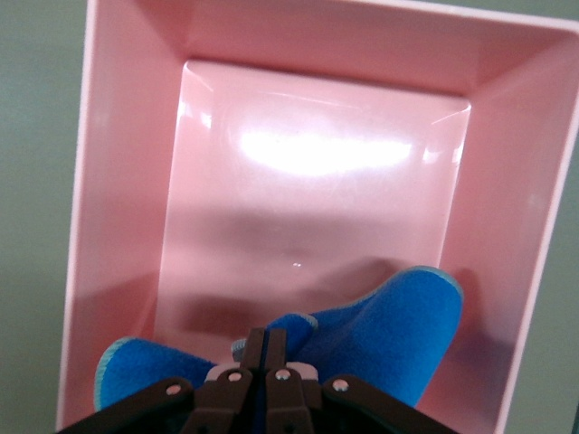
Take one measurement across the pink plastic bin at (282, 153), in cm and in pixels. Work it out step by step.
Real size ≈ 25.4 cm
Edge pixels: (73, 211), (554, 218)
Size in the image = √((554 − 73)² + (218 − 211)²) = 481 px
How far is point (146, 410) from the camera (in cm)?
9.8
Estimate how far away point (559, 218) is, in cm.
26.8
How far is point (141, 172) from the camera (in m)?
0.23
